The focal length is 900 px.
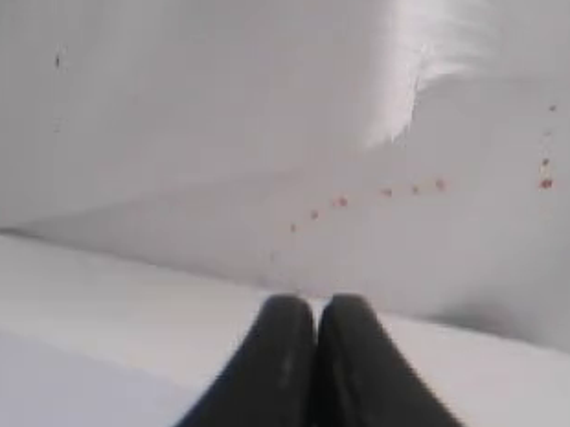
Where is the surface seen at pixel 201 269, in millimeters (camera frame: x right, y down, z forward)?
(-75, 50, 820)

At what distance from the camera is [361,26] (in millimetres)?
669

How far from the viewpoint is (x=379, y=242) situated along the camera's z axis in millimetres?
752

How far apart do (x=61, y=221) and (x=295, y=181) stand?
0.24 metres

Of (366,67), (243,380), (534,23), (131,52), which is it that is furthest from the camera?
(131,52)

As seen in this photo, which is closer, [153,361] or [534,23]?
[534,23]

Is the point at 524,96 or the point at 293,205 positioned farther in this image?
the point at 293,205

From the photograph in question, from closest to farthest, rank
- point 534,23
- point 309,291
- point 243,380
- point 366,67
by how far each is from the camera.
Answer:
1. point 243,380
2. point 534,23
3. point 366,67
4. point 309,291

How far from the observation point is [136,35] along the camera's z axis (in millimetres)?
738

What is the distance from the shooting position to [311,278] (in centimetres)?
78.8

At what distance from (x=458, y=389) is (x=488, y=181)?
0.521 ft

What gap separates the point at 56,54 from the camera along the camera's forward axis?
0.77 m

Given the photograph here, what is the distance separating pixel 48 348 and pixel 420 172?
316 mm

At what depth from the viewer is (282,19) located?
27.16 inches

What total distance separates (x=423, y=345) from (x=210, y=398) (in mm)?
660

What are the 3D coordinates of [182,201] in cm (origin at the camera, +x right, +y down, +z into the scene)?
(-8.9, -1.1, 79.5)

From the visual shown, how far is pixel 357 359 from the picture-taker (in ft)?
0.32

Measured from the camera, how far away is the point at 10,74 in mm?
798

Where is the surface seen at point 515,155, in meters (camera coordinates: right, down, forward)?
(0.176, -0.044, 0.687)

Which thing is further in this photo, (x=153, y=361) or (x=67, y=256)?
(x=67, y=256)

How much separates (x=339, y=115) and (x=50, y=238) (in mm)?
320

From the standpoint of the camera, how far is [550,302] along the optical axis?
28.72 inches

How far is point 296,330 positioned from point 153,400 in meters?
0.56
